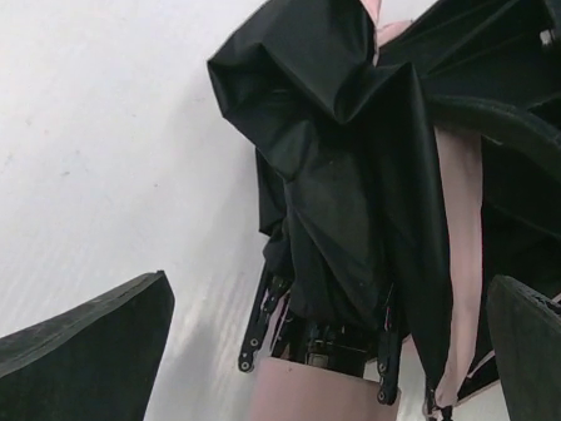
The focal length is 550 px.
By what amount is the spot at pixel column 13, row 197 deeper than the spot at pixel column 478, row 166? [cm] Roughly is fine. roughly 8 cm
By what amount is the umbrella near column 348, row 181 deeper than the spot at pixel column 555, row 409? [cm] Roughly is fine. roughly 8 cm
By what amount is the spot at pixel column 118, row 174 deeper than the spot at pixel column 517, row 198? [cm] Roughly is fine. roughly 8 cm
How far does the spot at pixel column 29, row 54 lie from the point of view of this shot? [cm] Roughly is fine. roughly 26 cm
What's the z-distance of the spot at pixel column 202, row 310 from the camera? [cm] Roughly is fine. roughly 23 cm
